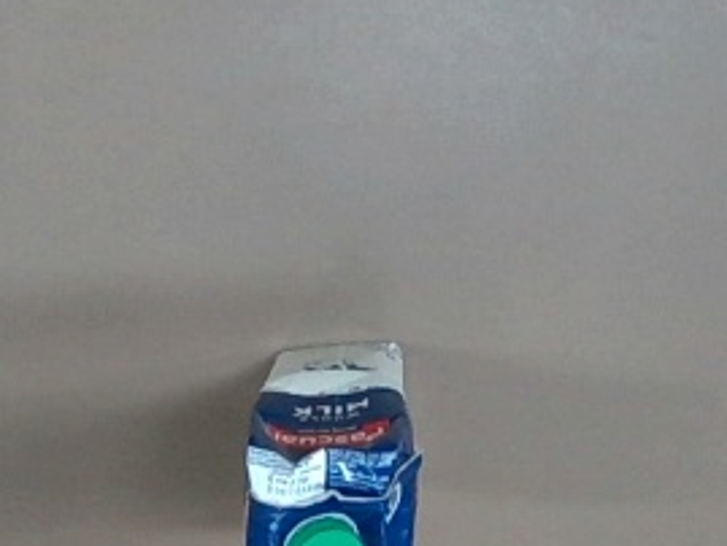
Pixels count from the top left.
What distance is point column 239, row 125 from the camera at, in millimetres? 599 mm.
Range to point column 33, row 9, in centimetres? 58.5 cm.
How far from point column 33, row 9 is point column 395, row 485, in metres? 0.345 m.
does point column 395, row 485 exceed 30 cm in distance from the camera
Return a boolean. True
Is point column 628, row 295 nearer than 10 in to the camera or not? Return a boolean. False
